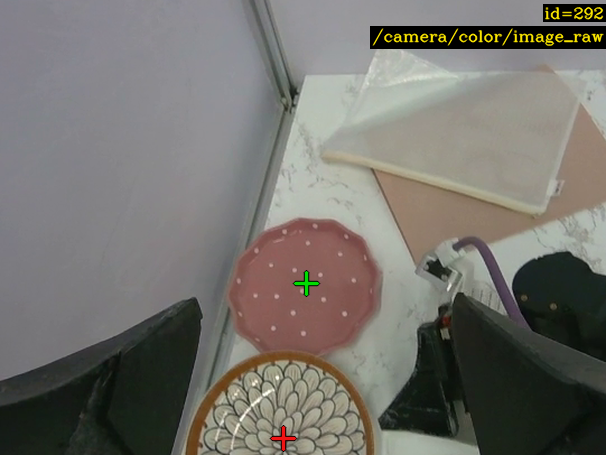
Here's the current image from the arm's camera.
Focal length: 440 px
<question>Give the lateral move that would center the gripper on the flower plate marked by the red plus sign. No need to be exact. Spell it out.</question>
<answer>left forty-nine millimetres</answer>
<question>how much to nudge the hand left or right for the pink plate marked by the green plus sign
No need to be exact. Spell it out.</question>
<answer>left twenty-seven millimetres</answer>
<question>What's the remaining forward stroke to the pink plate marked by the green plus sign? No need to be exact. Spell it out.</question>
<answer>two hundred forty-nine millimetres</answer>
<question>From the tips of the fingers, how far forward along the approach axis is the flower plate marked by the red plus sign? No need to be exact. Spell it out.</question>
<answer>sixty-eight millimetres</answer>
